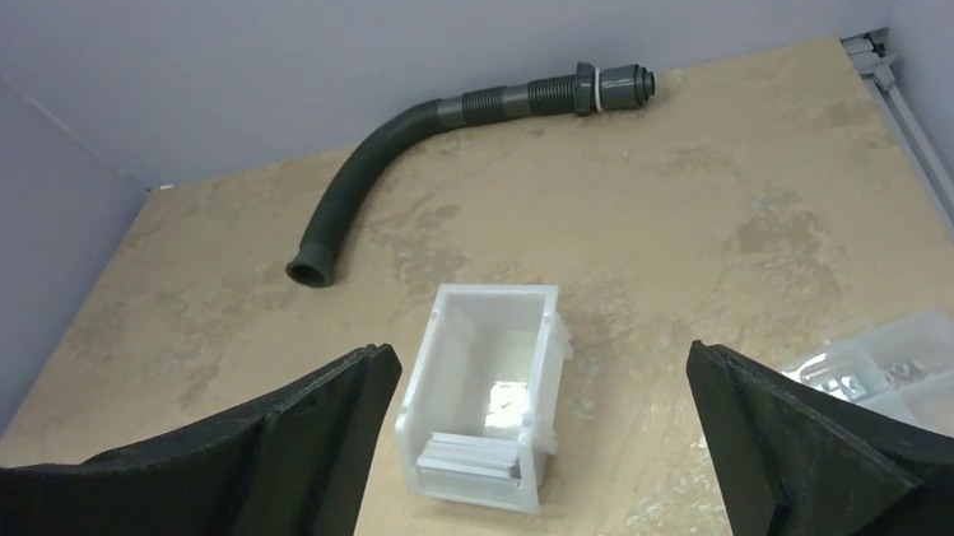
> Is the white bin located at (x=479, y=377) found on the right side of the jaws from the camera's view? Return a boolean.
False
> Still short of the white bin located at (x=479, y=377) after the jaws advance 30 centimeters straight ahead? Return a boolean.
False
